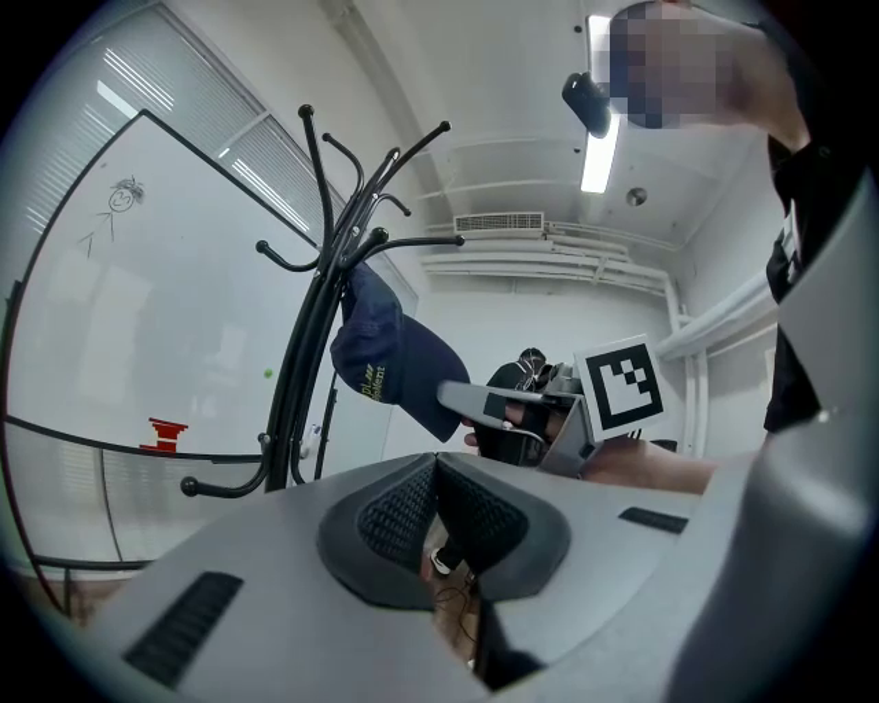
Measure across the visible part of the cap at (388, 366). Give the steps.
Real span ≈ 9.9 cm
Edge pixels: (362, 393), (427, 328)
Span in pixels = √((427 − 362)² + (393 − 328)²) = 92 px
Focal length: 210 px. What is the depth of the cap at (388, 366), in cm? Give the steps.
Depth = focal length × real span / span in pixels = 210 × 9.9 / 92 = 22.6 cm
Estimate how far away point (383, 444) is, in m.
2.124
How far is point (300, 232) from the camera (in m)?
0.678
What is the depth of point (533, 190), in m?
1.742
